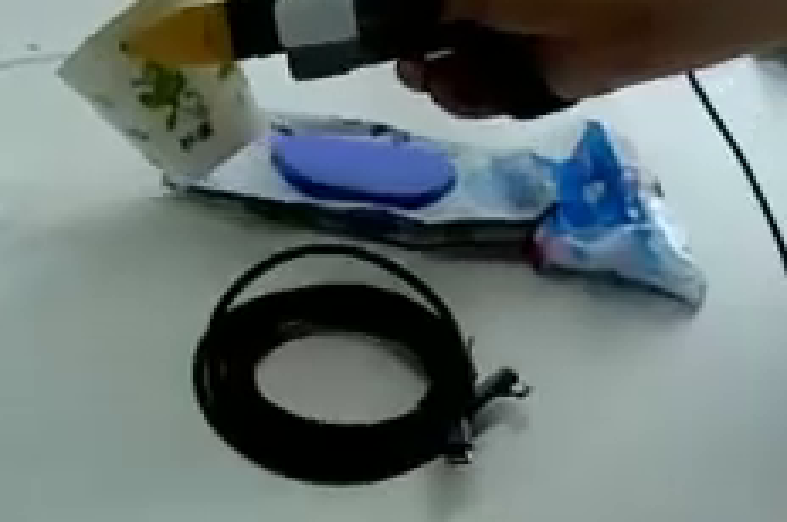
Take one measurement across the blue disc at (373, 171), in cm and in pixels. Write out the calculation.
Physical span: about 10.6 cm
Endpoints: (276, 171), (452, 171)
Span in the image = 452 - 276 = 176 px
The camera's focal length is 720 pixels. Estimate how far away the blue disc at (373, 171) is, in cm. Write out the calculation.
Depth = focal length * physical span / span in the image = 720 * 10.6 / 176 = 43.4 cm
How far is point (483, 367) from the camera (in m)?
0.306
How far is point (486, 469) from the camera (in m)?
0.260
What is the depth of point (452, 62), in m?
0.312
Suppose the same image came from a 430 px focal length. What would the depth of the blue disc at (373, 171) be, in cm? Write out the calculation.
Depth = focal length * physical span / span in the image = 430 * 10.6 / 176 = 25.9 cm
